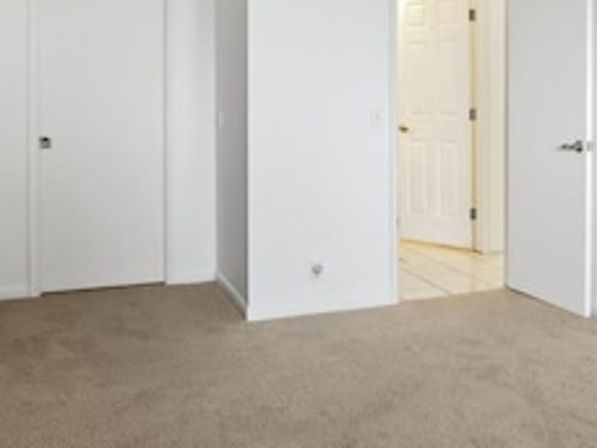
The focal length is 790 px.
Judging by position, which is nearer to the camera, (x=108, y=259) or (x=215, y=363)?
(x=215, y=363)

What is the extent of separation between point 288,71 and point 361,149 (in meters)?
0.60

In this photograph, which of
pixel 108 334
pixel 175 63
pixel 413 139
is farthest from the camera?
pixel 413 139

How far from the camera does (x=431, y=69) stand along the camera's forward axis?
622cm

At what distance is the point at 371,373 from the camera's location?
361 cm

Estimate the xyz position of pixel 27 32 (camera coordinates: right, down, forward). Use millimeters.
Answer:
(-1553, -1163, 5070)

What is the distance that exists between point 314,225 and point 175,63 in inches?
61.8

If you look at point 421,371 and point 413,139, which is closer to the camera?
point 421,371

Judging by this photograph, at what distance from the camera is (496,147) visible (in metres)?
5.85

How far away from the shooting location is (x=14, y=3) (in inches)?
198

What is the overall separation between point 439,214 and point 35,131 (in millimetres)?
2928

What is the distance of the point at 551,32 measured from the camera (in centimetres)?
417

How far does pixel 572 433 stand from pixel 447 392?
2.03ft

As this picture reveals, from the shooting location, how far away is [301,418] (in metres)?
3.19

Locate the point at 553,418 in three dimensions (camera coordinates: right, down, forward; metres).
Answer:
(0.96, 0.73, 2.97)

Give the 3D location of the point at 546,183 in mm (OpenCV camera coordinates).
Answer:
(1403, -218, 4355)

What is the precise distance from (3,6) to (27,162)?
0.93 m

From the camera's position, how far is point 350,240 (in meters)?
4.58

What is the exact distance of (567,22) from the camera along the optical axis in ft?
13.3

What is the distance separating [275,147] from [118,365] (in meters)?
1.29

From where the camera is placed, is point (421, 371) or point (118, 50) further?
point (118, 50)

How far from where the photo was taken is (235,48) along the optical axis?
464cm

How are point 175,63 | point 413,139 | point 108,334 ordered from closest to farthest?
1. point 108,334
2. point 175,63
3. point 413,139
